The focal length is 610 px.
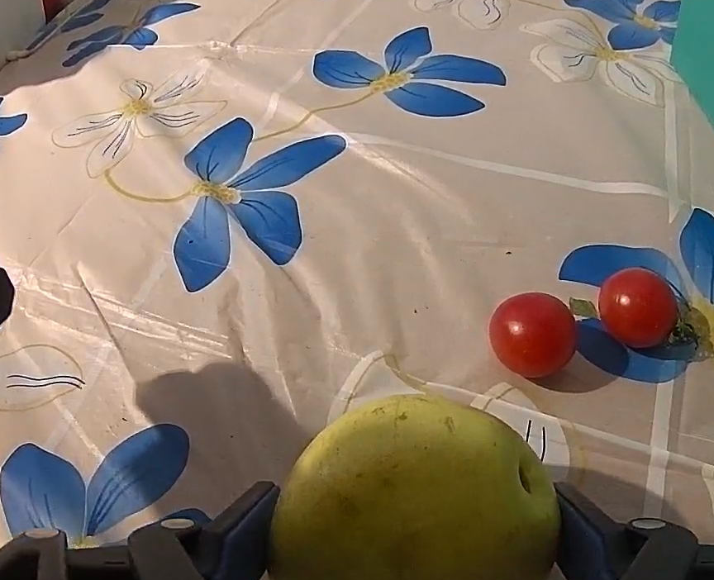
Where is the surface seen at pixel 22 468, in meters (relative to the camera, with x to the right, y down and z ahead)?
(-0.121, 0.061, 0.191)

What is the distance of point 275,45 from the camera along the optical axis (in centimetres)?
36.5

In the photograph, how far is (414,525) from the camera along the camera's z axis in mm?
100

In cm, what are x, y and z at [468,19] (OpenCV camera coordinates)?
(6.7, -17.3, 36.1)

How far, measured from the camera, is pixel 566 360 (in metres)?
0.182

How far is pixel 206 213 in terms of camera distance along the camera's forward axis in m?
0.265

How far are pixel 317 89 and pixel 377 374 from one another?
0.183 m

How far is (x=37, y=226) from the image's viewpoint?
0.282 meters

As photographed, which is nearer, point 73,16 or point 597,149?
point 597,149

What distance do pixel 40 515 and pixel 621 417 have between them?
0.634 feet

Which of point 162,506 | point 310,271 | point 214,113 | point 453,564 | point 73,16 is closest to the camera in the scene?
point 453,564

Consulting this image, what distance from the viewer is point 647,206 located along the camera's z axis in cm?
23.6

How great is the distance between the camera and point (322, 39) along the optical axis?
1.189 ft

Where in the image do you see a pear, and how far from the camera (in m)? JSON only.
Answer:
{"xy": [414, 538], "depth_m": 0.099}

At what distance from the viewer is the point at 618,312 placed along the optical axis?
187 mm

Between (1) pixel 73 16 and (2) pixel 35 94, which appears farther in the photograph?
(1) pixel 73 16

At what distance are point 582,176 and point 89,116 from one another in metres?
0.283

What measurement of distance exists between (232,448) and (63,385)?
7.9 cm
